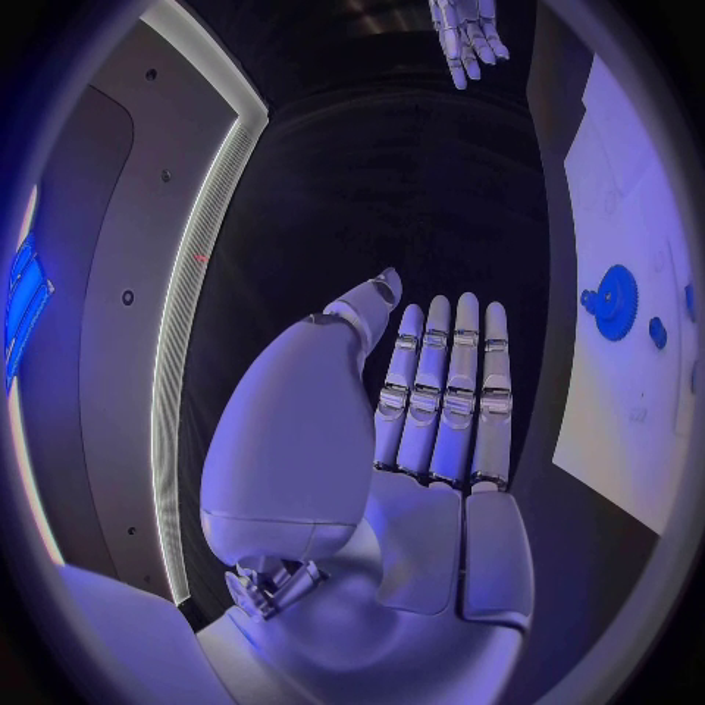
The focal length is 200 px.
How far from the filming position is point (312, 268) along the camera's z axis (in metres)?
0.75

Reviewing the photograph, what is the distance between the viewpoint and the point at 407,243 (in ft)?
1.99

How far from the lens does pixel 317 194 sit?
0.78 metres

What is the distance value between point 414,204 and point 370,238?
185mm

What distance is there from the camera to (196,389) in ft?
3.34

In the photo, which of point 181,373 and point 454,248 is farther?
point 181,373

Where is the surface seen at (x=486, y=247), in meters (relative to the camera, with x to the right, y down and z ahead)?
(0.401, -0.264, 0.501)

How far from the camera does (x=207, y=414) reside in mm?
940

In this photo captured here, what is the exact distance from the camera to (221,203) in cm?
108.5

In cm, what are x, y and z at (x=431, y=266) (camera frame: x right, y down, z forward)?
(23.3, -21.9, 56.9)

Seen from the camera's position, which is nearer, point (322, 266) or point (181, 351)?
point (322, 266)

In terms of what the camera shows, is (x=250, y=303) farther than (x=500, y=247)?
Yes

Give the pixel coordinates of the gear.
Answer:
(611, 304)

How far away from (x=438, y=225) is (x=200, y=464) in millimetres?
1548

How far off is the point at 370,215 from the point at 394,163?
0.720 ft

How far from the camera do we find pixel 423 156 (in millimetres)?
602

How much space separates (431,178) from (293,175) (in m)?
0.70

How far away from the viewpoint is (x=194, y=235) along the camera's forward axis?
102.6 centimetres
